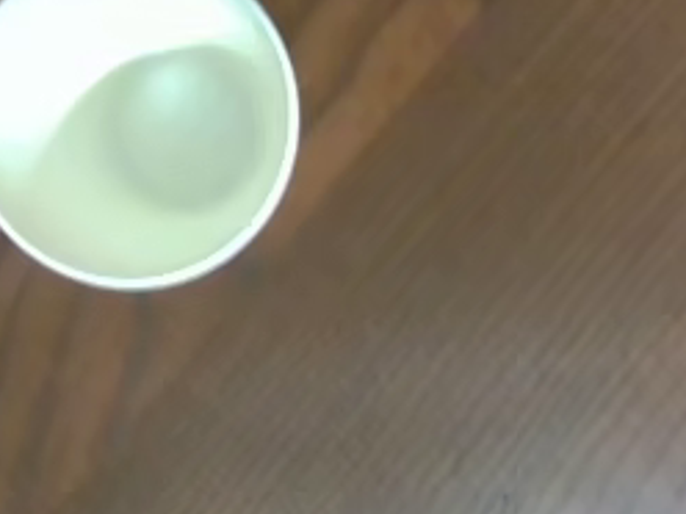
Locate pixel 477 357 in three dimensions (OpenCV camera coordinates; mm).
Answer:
(39, 30, 282)

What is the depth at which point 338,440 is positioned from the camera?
284mm

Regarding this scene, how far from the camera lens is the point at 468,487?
11.24 inches

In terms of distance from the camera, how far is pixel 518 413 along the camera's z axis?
284 millimetres

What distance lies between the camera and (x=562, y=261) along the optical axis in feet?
0.920

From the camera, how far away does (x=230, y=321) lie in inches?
11.06

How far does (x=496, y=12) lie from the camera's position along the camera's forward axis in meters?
0.275

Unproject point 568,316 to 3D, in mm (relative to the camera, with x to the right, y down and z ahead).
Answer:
(64, 18, 282)

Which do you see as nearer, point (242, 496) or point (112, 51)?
point (112, 51)

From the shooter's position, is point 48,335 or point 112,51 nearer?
point 112,51

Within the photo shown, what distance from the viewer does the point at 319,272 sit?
0.280 m

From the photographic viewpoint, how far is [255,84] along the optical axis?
0.893ft

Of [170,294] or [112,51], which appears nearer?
[112,51]

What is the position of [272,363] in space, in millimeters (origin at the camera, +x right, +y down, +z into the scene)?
(-23, 33, 282)

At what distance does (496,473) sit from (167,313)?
11.2 centimetres

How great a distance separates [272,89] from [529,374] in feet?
0.394

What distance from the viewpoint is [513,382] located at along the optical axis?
0.283m

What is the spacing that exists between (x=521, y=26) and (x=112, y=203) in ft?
0.422

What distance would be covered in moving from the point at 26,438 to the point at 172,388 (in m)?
0.053

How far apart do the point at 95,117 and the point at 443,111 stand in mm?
105

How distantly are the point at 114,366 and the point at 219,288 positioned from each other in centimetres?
4.3
